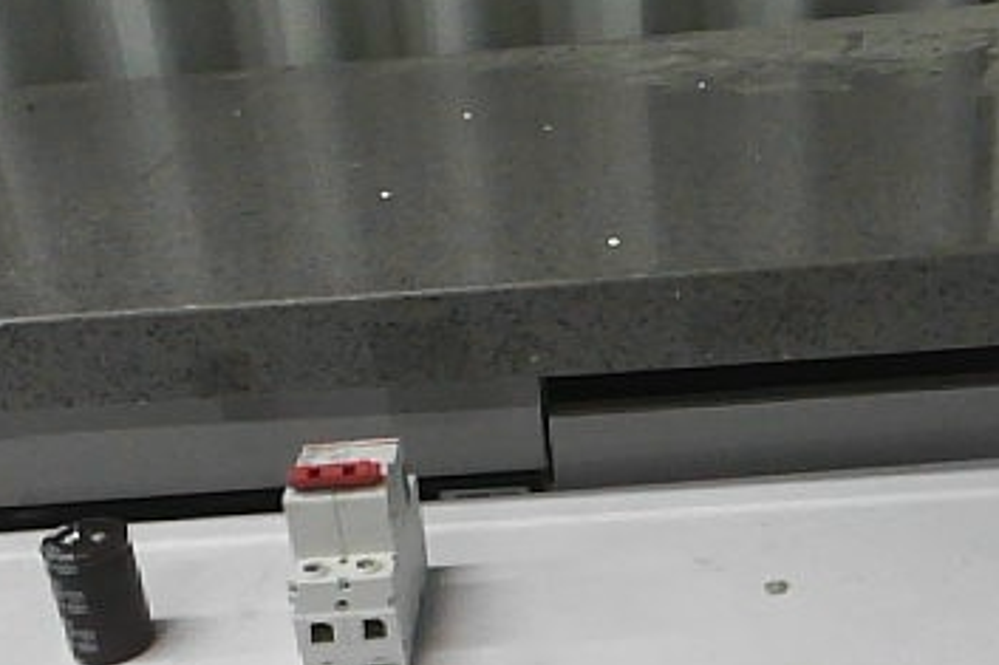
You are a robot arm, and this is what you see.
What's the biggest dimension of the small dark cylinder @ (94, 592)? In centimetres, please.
5.3

